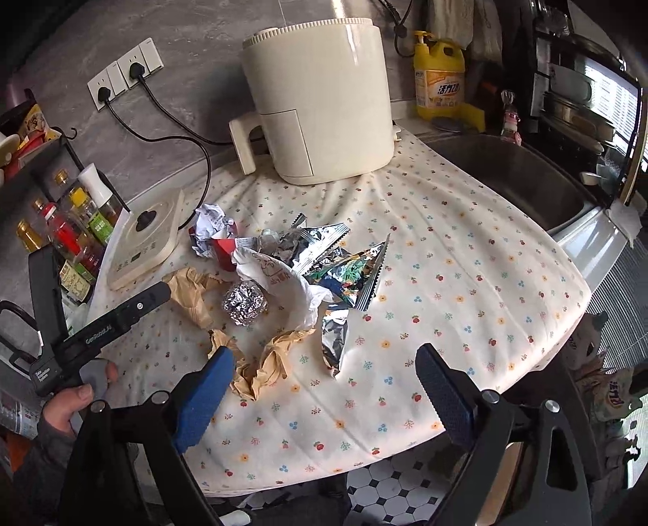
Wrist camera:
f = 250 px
The surface at (x=472, y=257) is more remote from the camera than the surface at (x=193, y=426) by 177 millimetres.
The surface at (x=350, y=121) is at a depth of 290 millimetres.
From the lens, the surface at (x=451, y=271) is about 240 millimetres away.
Of the surface at (x=343, y=438) and the surface at (x=533, y=211), the one with the larger depth is the surface at (x=533, y=211).
